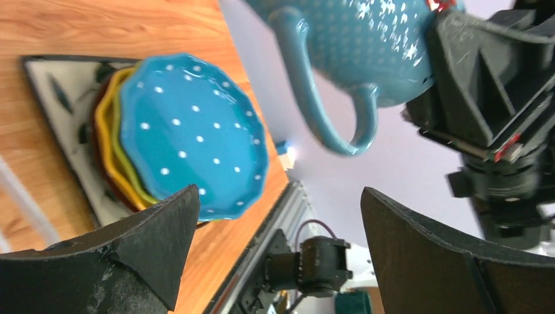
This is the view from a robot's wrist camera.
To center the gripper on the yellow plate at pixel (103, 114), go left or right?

Going by the photo, left.

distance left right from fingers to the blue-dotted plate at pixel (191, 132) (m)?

Roughly 0.102 m left.

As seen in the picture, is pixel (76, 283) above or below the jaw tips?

In the picture, pixel (76, 283) is below the jaw tips.

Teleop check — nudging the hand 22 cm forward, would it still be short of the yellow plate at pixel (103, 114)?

no

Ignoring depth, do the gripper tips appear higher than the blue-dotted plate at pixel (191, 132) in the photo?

No.

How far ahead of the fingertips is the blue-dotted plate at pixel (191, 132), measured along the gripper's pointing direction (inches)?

Approx. 5.7 in.

